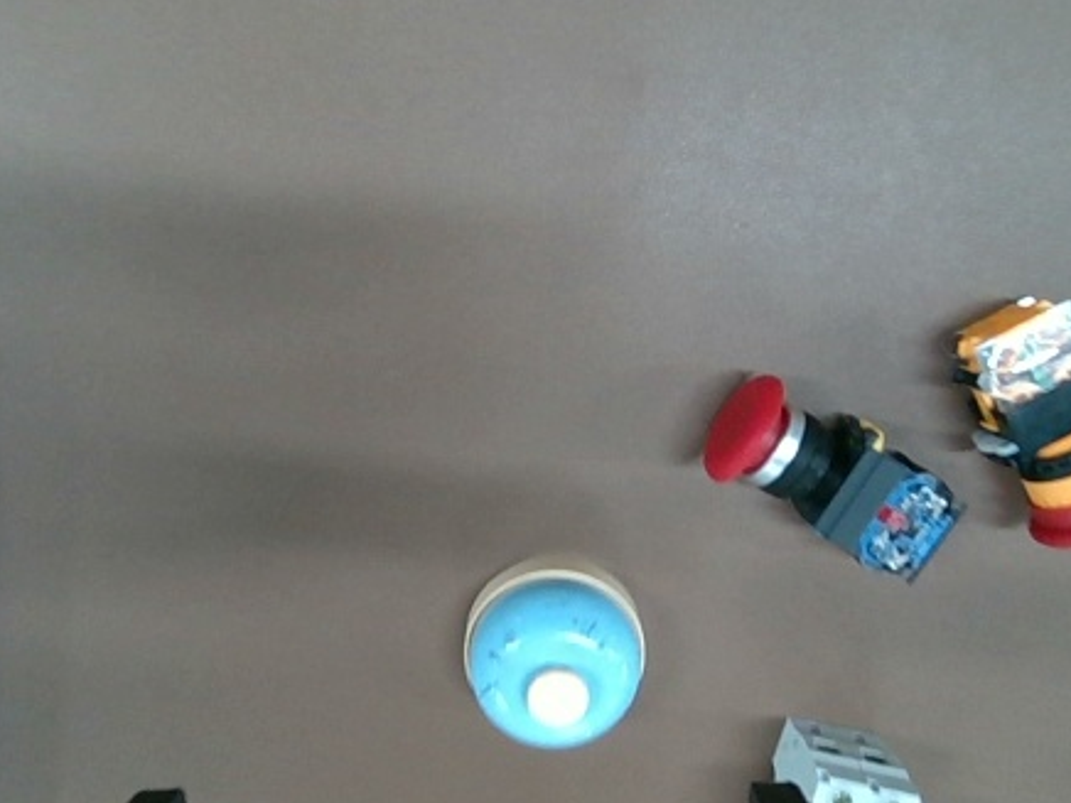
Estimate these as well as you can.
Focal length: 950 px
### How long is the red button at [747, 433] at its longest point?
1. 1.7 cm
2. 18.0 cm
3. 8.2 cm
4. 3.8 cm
4

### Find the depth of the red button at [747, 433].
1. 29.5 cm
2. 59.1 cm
1

